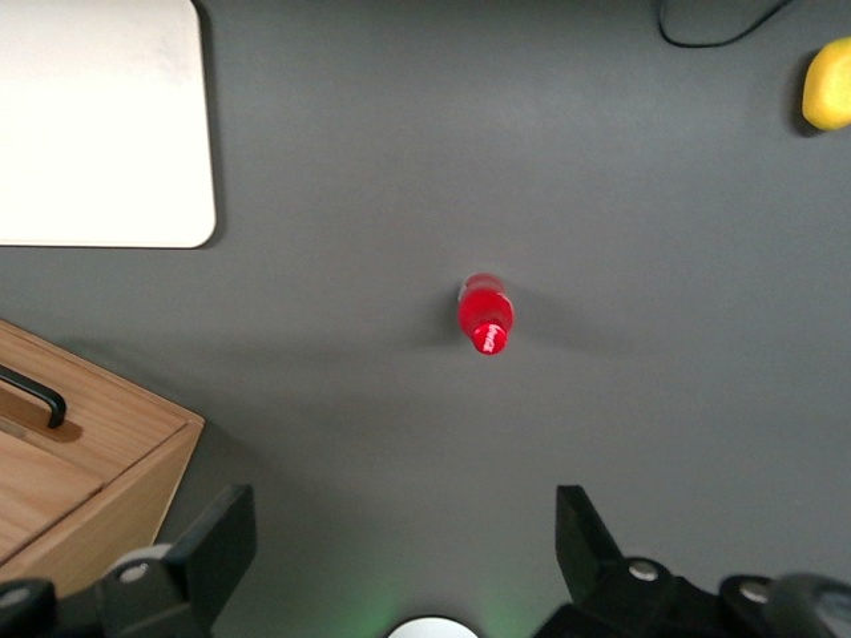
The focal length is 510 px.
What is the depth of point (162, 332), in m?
0.621
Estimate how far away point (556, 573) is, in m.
0.677
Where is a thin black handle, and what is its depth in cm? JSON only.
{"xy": [51, 398], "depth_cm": 50.2}
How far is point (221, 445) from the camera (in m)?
0.653
